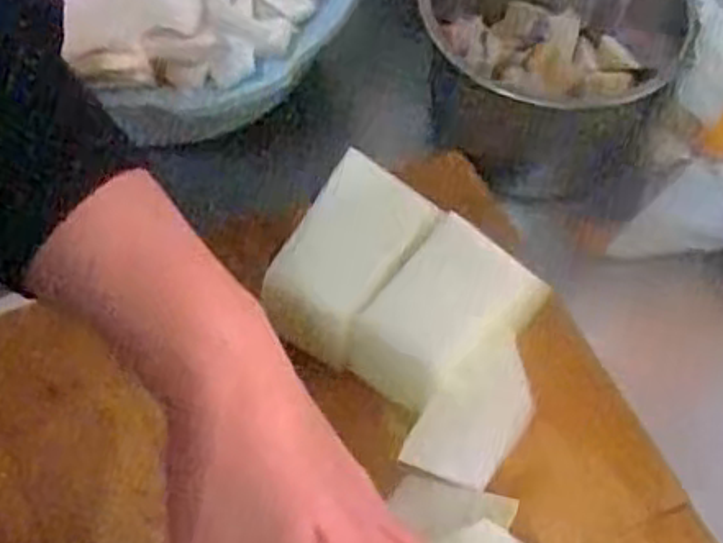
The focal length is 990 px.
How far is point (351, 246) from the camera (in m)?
0.424
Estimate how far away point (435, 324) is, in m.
0.409
